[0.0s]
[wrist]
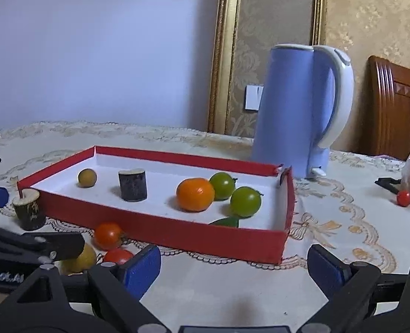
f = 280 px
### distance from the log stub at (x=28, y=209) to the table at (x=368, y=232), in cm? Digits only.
38.0

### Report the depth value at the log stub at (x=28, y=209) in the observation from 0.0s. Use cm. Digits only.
24.6

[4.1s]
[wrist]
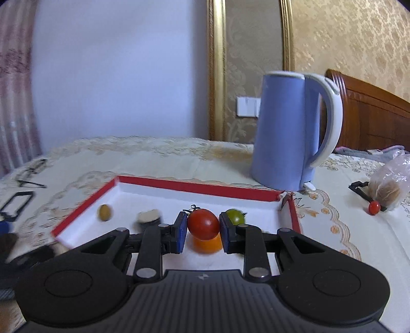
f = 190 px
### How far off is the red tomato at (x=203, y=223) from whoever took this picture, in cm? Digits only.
12.6

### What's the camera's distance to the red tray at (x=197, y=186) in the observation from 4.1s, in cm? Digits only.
31.9

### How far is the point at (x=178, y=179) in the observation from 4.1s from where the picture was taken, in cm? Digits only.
40.5

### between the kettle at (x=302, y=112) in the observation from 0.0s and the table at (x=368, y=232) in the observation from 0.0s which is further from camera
kettle

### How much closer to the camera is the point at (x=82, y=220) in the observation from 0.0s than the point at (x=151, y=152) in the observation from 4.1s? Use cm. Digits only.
28.7

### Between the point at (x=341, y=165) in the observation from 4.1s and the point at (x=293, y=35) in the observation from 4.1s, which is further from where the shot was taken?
point at (x=293, y=35) in the observation from 4.1s

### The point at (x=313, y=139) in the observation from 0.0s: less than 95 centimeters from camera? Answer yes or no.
Yes.

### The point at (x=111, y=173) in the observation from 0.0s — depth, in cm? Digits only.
41.9

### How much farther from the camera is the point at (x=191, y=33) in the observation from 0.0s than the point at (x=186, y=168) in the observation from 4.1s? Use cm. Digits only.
54.4

